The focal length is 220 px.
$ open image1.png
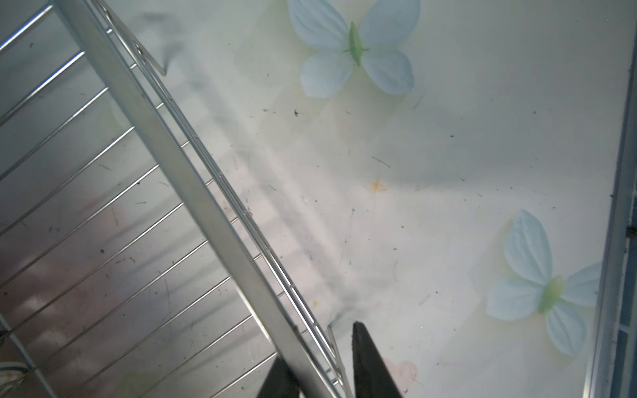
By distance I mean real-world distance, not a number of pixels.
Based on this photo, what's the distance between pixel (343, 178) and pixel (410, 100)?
7.7 cm.
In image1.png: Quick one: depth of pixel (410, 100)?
17.7 cm.
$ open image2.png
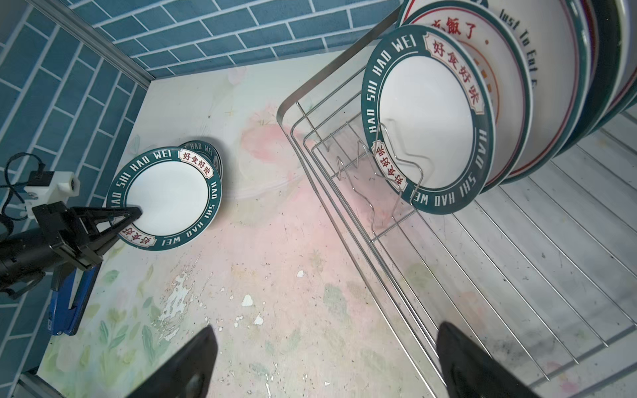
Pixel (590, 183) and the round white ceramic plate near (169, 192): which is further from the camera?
The round white ceramic plate near (169, 192).
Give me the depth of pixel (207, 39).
51.8 cm.
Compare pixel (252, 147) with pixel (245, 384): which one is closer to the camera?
Pixel (245, 384).
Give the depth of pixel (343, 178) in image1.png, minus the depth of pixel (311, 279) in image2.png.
-16.1 cm.
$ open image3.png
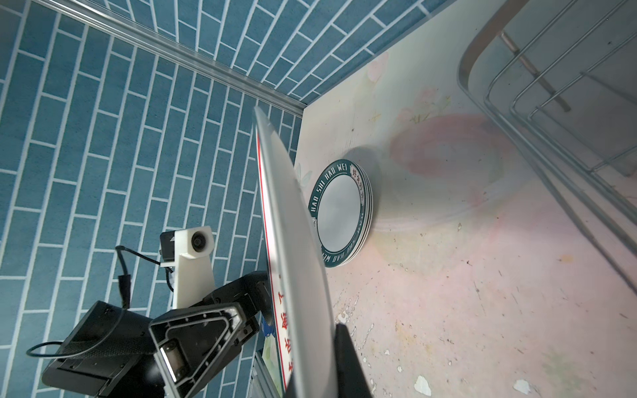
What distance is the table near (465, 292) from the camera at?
23.7 cm.
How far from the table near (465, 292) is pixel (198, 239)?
28.6 cm.
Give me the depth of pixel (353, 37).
43.7 cm.
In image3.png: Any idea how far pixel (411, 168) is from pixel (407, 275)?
13.9 cm.
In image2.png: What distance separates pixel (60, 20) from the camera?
50.6 cm.
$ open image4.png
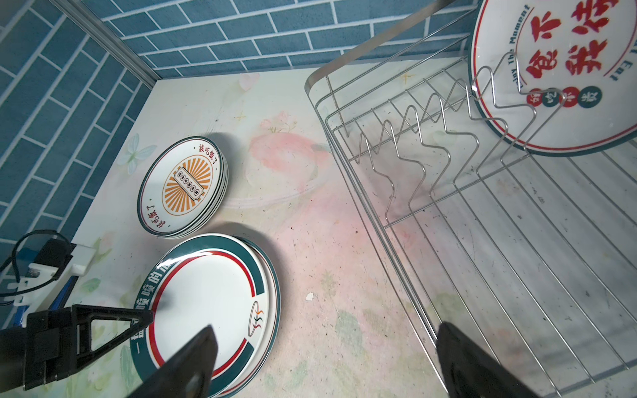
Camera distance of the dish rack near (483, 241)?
27.4 cm.
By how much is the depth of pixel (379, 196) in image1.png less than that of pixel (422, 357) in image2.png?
9.2 cm.
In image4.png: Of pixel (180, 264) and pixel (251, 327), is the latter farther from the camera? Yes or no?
No.
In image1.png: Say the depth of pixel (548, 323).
18.1 cm.
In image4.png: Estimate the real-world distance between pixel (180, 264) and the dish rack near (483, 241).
43.6 cm.
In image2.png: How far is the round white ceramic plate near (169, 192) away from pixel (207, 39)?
35.8 cm.
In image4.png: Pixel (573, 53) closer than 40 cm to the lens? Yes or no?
Yes.
